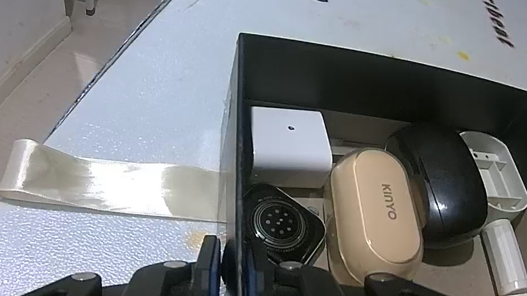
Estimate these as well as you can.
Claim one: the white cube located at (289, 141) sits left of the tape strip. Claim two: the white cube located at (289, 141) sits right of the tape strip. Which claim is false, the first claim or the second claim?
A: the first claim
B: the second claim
A
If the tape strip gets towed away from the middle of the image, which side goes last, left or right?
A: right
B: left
A
